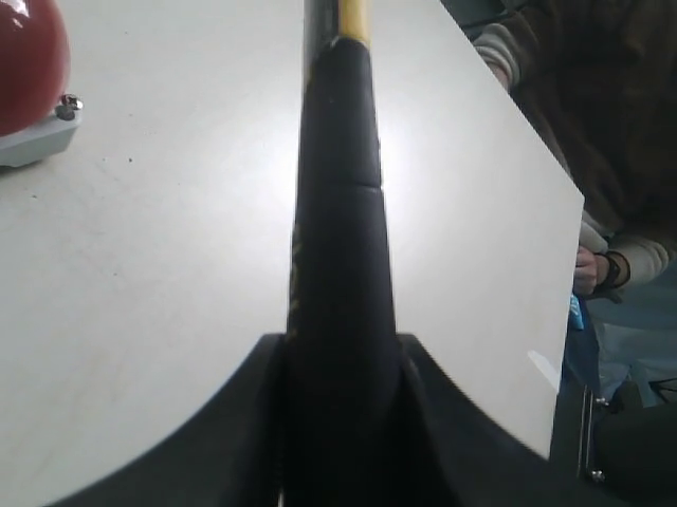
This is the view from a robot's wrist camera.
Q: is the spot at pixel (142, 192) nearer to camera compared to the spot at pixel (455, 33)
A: yes
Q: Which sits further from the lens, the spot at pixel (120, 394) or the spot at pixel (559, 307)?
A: the spot at pixel (559, 307)
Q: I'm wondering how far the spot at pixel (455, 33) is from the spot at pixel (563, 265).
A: 328mm
